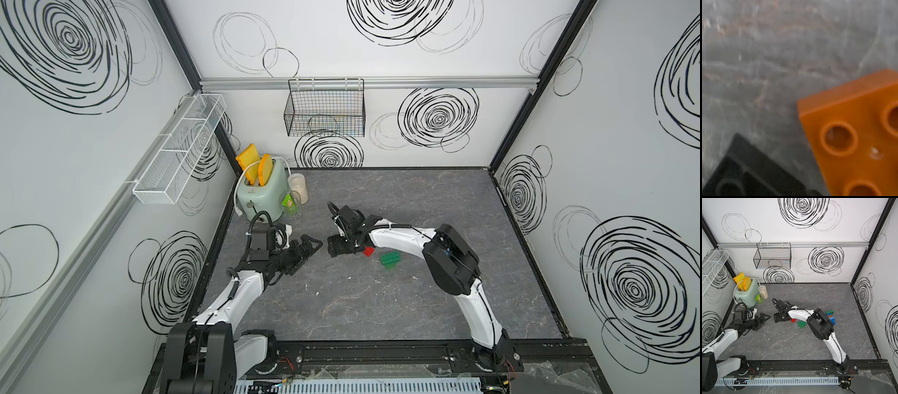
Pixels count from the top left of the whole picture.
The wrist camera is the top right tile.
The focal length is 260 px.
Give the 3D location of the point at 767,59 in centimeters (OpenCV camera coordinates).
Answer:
(-1.2, -1.4, 9.9)

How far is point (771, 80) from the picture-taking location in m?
0.101

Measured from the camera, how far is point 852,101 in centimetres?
8.3

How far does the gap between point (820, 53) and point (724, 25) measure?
0.037 metres

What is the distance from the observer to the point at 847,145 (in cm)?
8.5

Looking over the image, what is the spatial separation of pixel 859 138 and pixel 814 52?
31 mm

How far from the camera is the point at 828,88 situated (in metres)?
0.103

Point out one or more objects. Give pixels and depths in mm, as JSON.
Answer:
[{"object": "orange square brick", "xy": [877, 143], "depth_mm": 86}]

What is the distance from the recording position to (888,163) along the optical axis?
8.8cm

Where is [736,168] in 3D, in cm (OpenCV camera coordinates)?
(-2.2, 2.3, 9.3)

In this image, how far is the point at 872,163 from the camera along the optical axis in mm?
88

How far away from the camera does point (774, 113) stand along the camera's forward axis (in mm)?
103

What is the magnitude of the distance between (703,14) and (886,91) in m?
0.066

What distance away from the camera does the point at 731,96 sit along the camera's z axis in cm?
10.2
